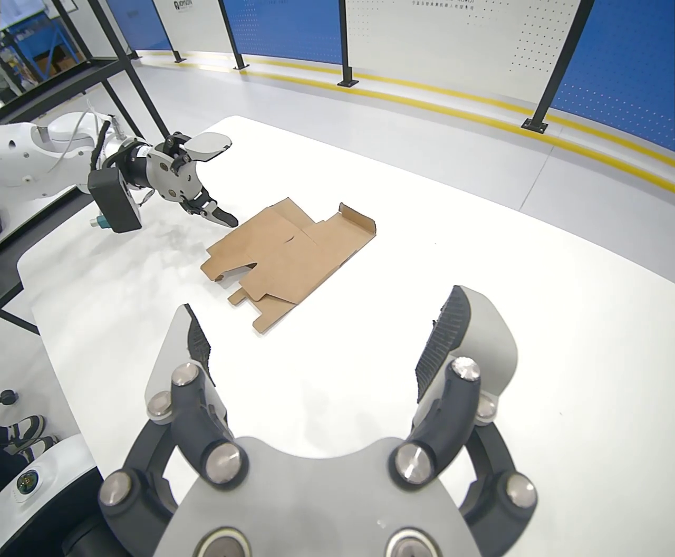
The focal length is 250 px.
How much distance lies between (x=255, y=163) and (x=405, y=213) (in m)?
0.332

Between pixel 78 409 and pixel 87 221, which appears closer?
pixel 78 409

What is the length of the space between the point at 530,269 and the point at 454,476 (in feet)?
0.878

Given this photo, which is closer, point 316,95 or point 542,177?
point 542,177

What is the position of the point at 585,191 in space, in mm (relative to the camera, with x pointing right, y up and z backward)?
(1360, 463, -1228)

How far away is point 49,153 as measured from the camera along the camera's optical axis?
29.2cm

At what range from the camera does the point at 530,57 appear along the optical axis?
1.301m

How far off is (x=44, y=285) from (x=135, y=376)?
287 millimetres

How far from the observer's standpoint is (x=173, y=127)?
203.2 cm

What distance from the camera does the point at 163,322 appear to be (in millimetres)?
351

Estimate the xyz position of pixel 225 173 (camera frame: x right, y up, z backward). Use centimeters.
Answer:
(-21.3, 21.8, -52.3)

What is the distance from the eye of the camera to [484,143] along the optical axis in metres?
1.503

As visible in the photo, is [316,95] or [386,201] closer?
[386,201]

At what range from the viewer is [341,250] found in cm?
37.0

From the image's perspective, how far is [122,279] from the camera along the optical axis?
1.310 ft

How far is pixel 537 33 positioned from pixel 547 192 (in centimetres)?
90.6

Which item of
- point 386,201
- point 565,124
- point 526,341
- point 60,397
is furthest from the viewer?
point 565,124

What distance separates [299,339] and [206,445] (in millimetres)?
258

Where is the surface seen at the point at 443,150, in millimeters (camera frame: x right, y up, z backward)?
(702, 778, -1499)

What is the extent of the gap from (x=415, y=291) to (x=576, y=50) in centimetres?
196.1

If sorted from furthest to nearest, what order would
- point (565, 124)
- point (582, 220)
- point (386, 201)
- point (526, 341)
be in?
point (565, 124)
point (582, 220)
point (386, 201)
point (526, 341)

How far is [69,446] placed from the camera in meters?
0.519

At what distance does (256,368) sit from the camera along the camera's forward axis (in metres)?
0.306
